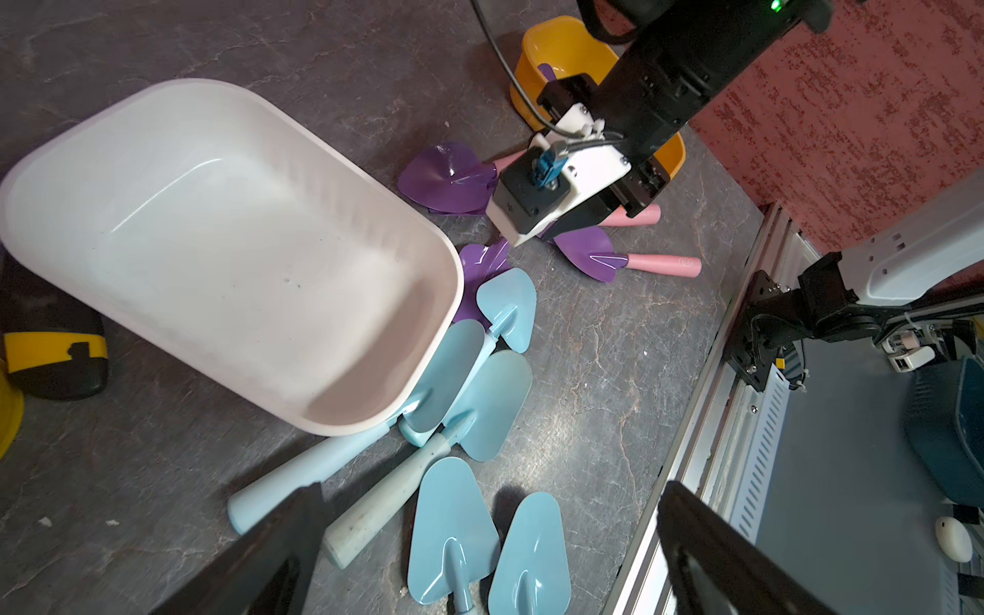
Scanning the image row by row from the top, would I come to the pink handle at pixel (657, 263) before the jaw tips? yes
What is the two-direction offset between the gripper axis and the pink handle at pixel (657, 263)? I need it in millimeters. right by 218 and down by 68
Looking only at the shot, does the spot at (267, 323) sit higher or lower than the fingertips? higher
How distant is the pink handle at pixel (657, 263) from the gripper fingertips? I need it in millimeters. 423
